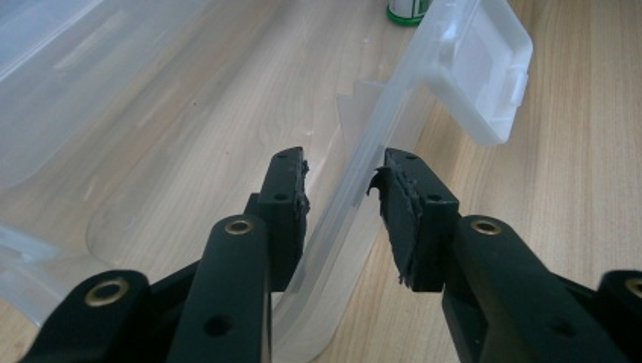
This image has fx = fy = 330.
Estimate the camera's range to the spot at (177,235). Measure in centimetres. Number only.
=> 20.2
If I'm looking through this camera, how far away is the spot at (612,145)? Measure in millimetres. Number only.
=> 190
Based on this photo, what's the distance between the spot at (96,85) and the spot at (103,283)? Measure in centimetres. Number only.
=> 30.4
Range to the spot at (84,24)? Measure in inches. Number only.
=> 13.8
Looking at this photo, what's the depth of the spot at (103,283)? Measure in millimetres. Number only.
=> 59
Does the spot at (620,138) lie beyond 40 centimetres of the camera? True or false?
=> false
